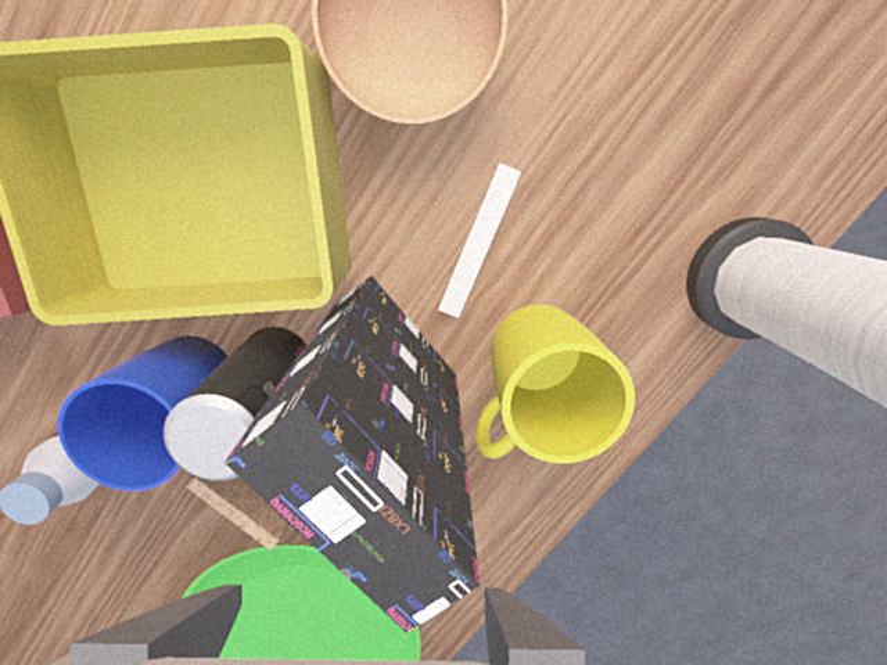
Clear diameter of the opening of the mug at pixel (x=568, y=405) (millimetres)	71 mm
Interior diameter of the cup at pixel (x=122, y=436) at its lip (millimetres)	71 mm
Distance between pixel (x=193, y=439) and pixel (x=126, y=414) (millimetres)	129 mm
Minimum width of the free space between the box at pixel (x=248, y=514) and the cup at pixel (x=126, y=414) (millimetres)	35 mm
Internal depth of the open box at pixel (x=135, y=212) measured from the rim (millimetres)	71 mm
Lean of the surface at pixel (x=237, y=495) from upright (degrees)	0°
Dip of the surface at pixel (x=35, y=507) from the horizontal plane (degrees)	0°
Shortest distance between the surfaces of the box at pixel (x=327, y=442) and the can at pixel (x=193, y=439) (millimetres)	35 mm
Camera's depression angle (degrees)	72°
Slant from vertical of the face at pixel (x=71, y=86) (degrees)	90°
